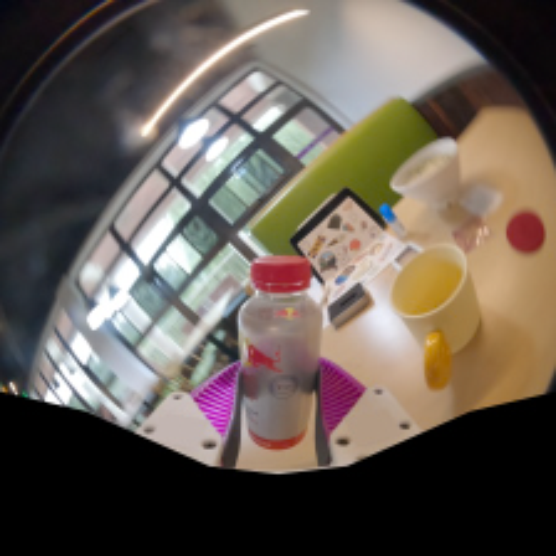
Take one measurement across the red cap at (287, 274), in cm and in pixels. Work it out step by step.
Physical size ≈ 2.9 cm
Edges: (251, 274), (311, 274)
Size in pixels = 311 − 251 = 60 px
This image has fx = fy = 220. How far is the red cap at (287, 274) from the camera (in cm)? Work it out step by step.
Depth = focal length × physical size ÷ size in pixels = 220 × 2.9 ÷ 60 = 10.6 cm
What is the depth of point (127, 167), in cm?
225.7
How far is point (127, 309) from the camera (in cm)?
291.3
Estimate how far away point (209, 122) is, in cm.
249.5
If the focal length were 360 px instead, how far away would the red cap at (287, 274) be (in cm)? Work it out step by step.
Depth = focal length × physical size ÷ size in pixels = 360 × 2.9 ÷ 60 = 17.4 cm
